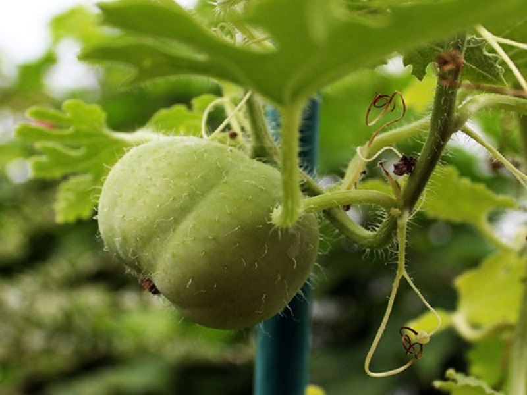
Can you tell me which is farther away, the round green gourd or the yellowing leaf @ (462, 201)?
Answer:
yellowing leaf
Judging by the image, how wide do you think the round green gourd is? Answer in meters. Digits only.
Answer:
0.057
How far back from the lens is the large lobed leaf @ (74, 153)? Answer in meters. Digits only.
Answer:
0.405
